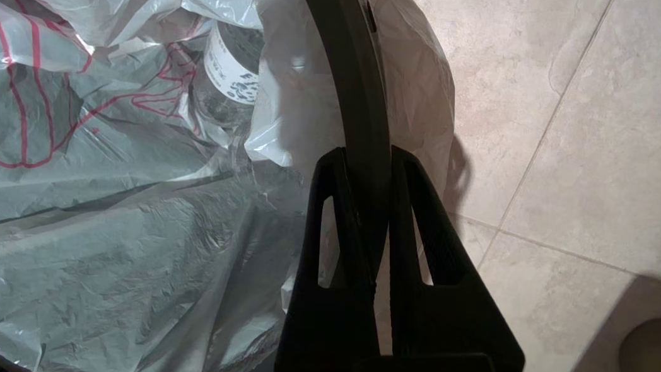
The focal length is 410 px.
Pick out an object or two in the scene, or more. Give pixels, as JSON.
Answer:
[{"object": "full trash bag", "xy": [89, 200]}]

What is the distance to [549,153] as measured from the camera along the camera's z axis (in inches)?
16.82

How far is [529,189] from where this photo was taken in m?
0.442

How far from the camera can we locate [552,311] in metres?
0.495

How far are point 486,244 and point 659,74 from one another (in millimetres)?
244

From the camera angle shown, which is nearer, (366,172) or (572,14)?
(366,172)

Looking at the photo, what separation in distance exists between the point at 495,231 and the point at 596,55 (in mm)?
208

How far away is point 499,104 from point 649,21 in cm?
15.5

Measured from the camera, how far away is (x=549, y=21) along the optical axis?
0.382 meters

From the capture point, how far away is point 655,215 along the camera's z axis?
1.461 ft

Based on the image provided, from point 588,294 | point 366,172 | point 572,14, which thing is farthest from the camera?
point 588,294

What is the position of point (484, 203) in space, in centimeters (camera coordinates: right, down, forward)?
(17.2, 1.9, 45.0)

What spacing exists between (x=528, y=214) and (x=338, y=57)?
0.422 m

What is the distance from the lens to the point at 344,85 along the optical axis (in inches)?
3.95

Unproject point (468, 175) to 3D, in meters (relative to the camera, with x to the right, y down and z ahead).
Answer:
(0.151, -0.012, 0.441)

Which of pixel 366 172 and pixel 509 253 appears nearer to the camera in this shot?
pixel 366 172

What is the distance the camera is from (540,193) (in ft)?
1.455

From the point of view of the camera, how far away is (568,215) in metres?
0.451
